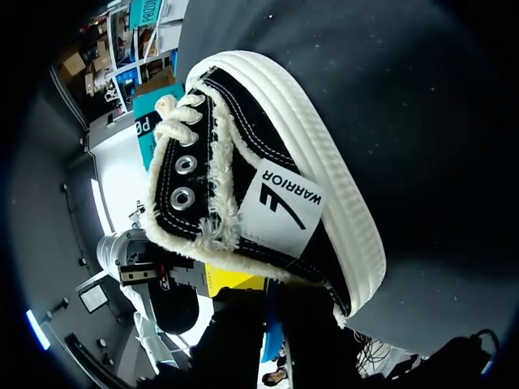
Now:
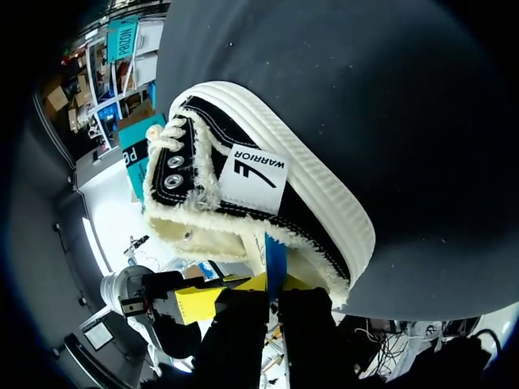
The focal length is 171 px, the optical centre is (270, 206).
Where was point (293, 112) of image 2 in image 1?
[343, 115]
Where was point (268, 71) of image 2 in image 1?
[317, 57]
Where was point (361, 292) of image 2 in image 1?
[364, 312]
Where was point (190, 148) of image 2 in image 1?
[205, 146]
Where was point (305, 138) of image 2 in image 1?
[350, 151]
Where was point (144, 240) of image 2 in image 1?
hidden
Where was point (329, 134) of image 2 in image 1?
[381, 156]
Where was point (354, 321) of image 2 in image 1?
hidden
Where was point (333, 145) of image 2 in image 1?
[383, 170]
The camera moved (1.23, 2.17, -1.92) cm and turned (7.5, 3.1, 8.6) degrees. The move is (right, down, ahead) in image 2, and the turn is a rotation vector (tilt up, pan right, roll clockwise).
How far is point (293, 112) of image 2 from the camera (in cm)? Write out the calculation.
Match in image 1: (343, 115)
Lens distortion: too large to triangulate
Depth ≈ 10.7 cm
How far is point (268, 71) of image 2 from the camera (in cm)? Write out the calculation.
Match in image 1: (317, 57)
Lens distortion: too large to triangulate
Depth ≈ 10.1 cm
